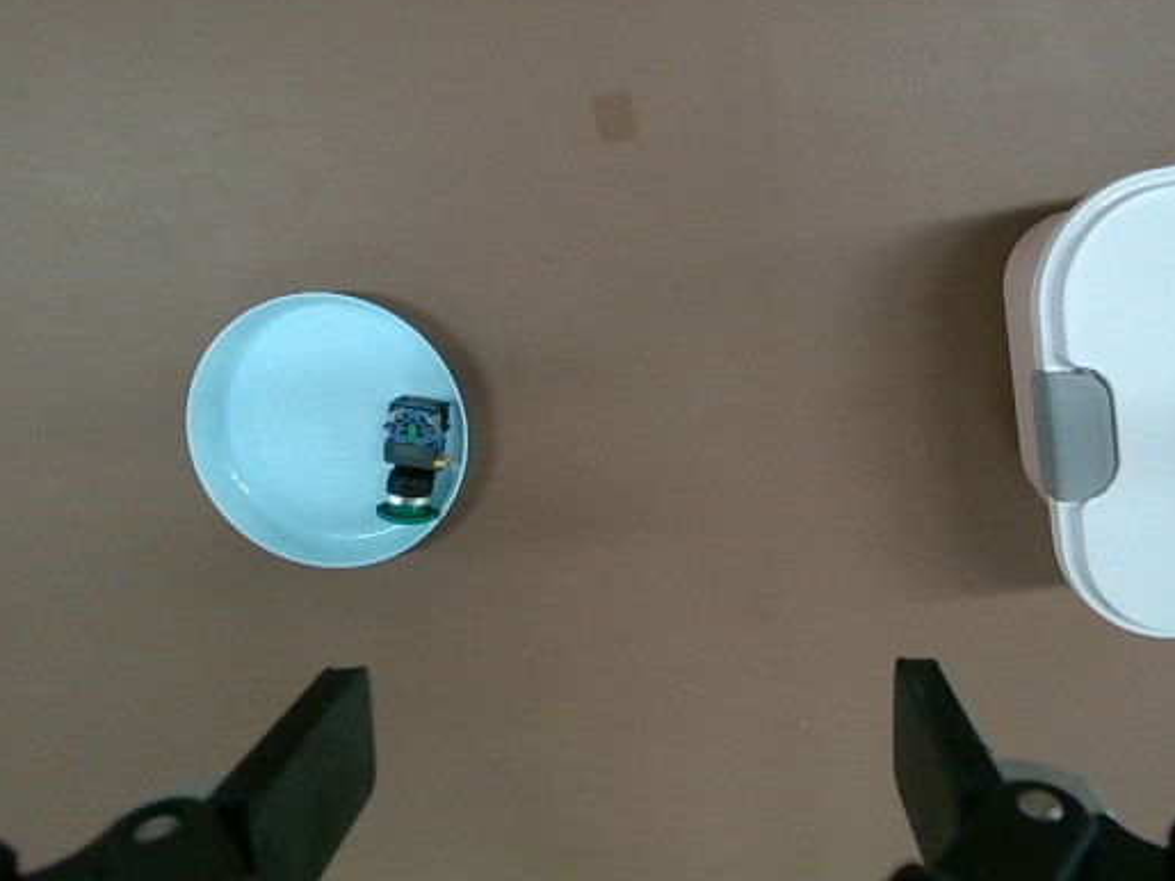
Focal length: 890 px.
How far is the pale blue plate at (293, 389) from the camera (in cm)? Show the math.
True size ≈ 18.4 cm
Opposite edges: (188, 430), (466, 430)
Size in the image = 466 - 188 = 278 px
Distance = focal length · true size / size in the image = 890 · 18.4 / 278 = 58.9 cm
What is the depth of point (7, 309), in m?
0.581
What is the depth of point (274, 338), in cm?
57.9
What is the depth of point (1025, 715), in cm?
61.3
